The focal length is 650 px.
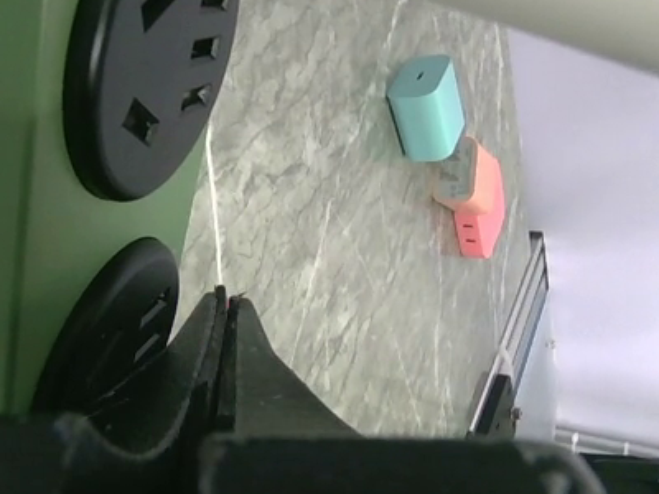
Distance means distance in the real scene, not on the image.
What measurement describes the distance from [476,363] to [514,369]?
11.2cm

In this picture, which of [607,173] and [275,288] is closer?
[275,288]

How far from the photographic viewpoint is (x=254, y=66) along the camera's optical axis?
0.240 meters

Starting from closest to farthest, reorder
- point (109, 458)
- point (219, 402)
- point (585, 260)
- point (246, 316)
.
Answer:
point (109, 458)
point (219, 402)
point (246, 316)
point (585, 260)

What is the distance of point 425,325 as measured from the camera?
1.366 feet

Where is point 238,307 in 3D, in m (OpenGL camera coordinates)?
(-0.019, -0.012, -0.133)

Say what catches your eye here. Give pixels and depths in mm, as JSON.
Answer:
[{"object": "teal adapter", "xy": [427, 106], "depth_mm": 341}]

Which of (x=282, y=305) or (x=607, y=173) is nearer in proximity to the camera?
(x=282, y=305)

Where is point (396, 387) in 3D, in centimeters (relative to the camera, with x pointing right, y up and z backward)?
(3.8, -8.1, -38.0)

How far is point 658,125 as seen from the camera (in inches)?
23.14

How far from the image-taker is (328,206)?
297 millimetres

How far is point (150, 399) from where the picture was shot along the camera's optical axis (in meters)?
0.084

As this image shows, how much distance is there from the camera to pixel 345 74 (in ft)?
1.002

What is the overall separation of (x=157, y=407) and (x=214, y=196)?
149mm

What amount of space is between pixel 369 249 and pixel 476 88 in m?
0.212

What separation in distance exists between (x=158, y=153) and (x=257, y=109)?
6.24 inches

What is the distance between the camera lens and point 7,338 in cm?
7.4

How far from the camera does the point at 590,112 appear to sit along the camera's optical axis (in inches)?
23.70
